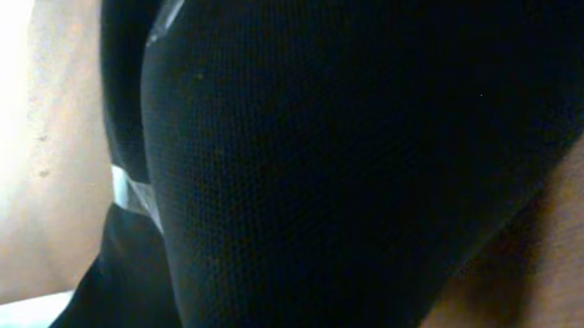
What's the z-distance of pixel [94, 108] from the camera? Measure in cm.
27.4 cm.
What depth does the camera see pixel [563, 23] at? Measure in cm.
The depth is 8.3 cm.
Would you say pixel [31, 74] is behind pixel [569, 171], depth-wise, from the camera's view? Answer yes or no.
yes
What is the distance between pixel [94, 108] and pixel [411, 42], measured point to point? Measure in cm.
It's about 25.8 cm.
